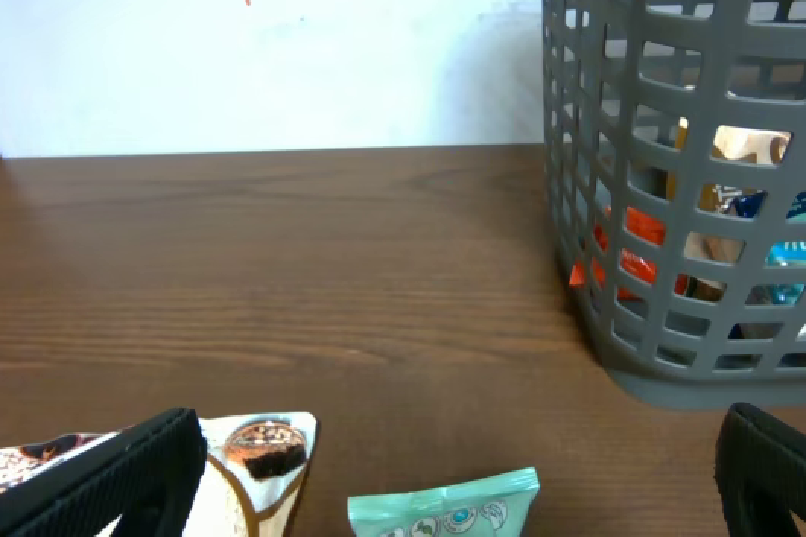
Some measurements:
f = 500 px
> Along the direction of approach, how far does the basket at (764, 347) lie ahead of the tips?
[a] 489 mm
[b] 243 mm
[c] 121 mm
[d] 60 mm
[c]
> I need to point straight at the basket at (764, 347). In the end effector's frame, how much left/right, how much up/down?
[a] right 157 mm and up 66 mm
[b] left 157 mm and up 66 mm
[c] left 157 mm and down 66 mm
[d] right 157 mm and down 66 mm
[d]
